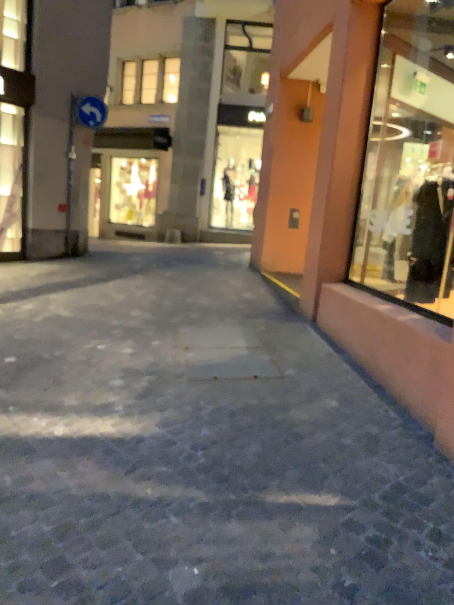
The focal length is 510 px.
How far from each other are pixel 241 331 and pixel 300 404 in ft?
5.17

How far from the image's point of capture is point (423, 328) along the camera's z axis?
10.8 ft

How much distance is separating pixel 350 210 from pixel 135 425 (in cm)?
313

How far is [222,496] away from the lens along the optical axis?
2.24 meters

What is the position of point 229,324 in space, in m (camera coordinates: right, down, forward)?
(0.03, 0.27, 4.93)

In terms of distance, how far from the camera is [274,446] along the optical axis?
2.70m

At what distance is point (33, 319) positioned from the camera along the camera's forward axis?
4.99m

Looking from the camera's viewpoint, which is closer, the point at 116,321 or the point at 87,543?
the point at 87,543

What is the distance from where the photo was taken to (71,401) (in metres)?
3.18

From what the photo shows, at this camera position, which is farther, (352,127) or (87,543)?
(352,127)

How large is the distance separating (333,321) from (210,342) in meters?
1.13

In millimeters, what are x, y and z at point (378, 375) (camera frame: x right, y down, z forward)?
(1076, 565, 3596)

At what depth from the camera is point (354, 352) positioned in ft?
13.3

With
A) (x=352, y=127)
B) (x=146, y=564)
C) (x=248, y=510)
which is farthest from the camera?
(x=352, y=127)

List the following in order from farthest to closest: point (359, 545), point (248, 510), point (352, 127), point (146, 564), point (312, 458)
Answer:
point (352, 127) > point (312, 458) > point (248, 510) > point (359, 545) > point (146, 564)

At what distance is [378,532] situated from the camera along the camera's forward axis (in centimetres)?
206

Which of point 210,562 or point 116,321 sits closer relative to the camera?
point 210,562

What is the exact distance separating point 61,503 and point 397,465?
1.61 metres

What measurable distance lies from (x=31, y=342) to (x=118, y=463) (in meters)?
2.19

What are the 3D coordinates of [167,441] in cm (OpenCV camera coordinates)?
(-31, 78, 271)

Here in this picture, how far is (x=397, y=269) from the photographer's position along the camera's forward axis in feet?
14.3

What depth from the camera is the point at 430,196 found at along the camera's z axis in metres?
4.23

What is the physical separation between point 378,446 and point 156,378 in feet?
5.23
